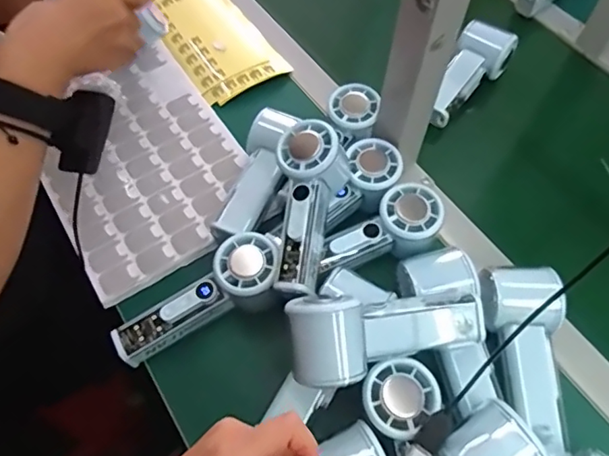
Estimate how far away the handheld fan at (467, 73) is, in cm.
62.4
